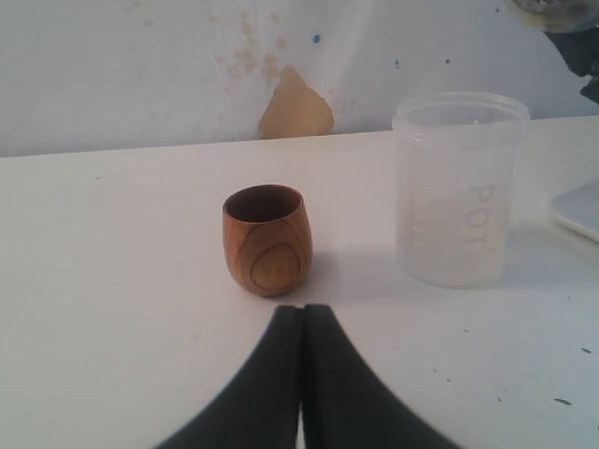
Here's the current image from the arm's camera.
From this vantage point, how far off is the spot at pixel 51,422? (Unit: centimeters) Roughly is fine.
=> 32cm
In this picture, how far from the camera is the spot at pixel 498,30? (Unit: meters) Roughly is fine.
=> 0.67m
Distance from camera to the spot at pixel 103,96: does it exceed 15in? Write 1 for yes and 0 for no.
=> 1
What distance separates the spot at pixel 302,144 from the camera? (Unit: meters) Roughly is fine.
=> 0.69m
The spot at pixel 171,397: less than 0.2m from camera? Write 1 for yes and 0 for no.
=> 0
